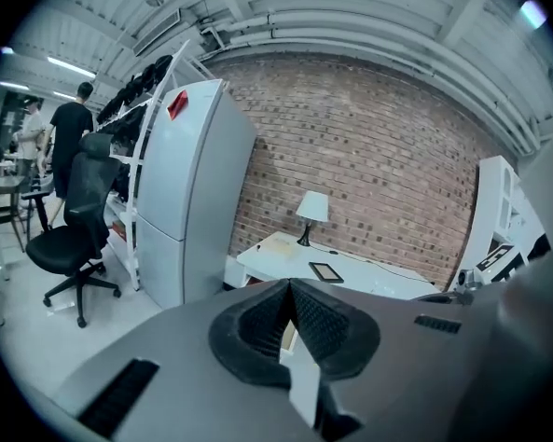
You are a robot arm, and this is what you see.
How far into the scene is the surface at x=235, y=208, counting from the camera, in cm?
about 112.0 cm
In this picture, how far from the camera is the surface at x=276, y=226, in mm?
about 1143 mm
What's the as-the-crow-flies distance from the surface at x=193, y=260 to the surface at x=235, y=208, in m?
about 0.504 m
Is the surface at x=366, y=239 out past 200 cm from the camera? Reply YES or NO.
NO
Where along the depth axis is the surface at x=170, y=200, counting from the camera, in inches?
about 25.3 in
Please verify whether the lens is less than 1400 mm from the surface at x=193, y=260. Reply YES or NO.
YES
